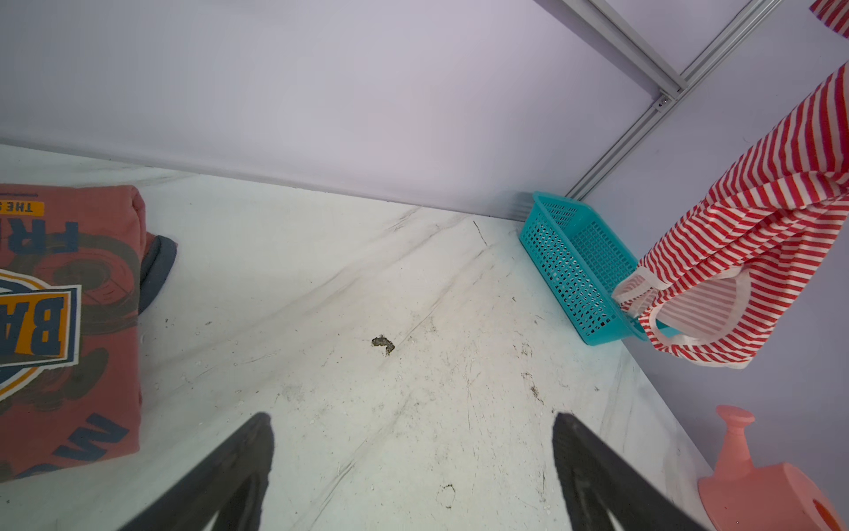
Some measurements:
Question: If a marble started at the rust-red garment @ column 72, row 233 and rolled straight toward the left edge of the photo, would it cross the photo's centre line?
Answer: No.

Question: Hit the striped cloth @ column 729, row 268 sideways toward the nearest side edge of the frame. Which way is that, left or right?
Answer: Right.

